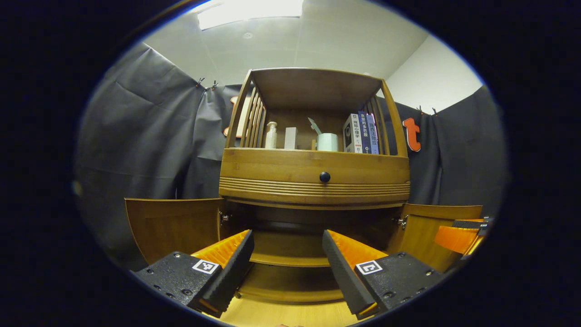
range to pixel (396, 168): 33.0 centimeters
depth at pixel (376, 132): 50.0 centimeters
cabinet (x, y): (313, 174)
